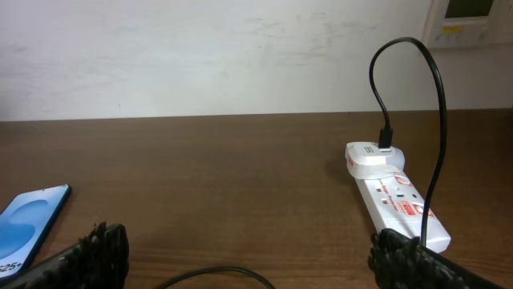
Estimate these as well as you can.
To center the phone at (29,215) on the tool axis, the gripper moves 30.1 cm to the left and 15.8 cm down.
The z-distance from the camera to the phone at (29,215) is 34.3 cm.
